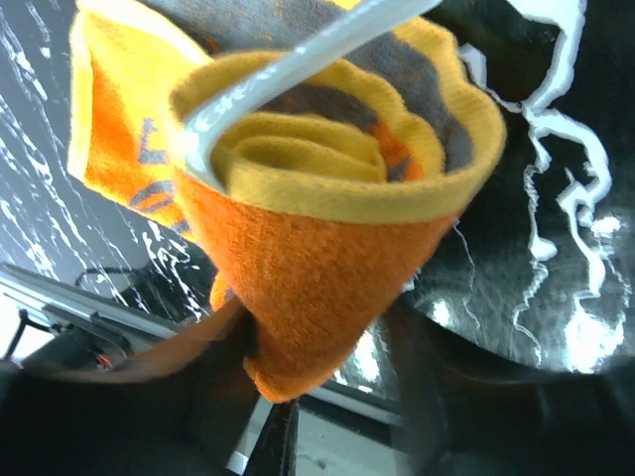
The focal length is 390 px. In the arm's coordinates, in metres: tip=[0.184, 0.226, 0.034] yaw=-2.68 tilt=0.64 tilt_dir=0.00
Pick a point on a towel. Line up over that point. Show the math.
Towel: at (371, 212)
Spot straight below the gripper: (349, 260)
Gap right in the picture ≈ 0.037 m
Gap up in the picture ≈ 0.062 m
Picture right, in the arm's axes = (cos(yaw), sin(yaw)) = (cos(-2.68), sin(-2.68)) = (-0.895, -0.445)
Picture up, in the arm's axes = (-sin(yaw), cos(yaw)) = (0.445, -0.895)
Move = gap right * picture right + gap up * picture up = 0.037 * (-0.895, -0.445) + 0.062 * (0.445, -0.895) = (-0.006, -0.072) m
New position = tip + move = (0.184, 0.226) + (-0.006, -0.072) = (0.178, 0.154) m
Distance to move = sqrt((-0.006)^2 + (-0.072)^2) = 0.072 m
Lined up to begin with (within 0.02 m)? 0.072 >= 0.02, so no
